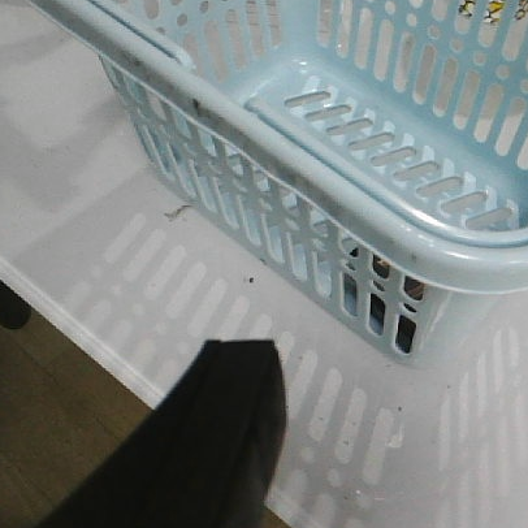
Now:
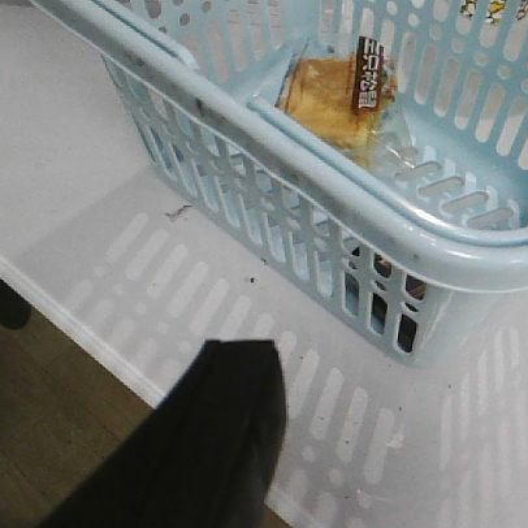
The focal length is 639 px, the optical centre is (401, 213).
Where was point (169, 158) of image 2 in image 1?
[167, 158]
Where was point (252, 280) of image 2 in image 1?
[251, 280]
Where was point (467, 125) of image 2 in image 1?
[466, 125]
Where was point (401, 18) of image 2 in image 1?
[399, 18]
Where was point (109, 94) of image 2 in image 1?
[108, 94]
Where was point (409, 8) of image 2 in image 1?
[407, 8]
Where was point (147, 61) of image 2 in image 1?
[144, 61]
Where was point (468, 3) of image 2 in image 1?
[468, 2]
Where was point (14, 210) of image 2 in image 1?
[12, 210]
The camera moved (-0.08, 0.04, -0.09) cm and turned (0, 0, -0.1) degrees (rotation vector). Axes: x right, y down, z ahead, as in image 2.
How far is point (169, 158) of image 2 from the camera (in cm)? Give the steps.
In image 1: (167, 158)
Lens distortion: small
With the camera's turn undone = (167, 158) rotated by (0, 0, 0.1) degrees = (167, 158)
Parallax in x = 167 - 169 = -2 px, too small to triangulate
Depth by eye ≈ 39.6 cm
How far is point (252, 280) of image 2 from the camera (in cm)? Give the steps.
In image 1: (251, 280)
Lens distortion: small
With the camera's turn undone = (251, 280) rotated by (0, 0, 0.1) degrees = (251, 280)
Parallax in x = 251 - 252 = -1 px, too small to triangulate
Depth by eye ≈ 41.8 cm
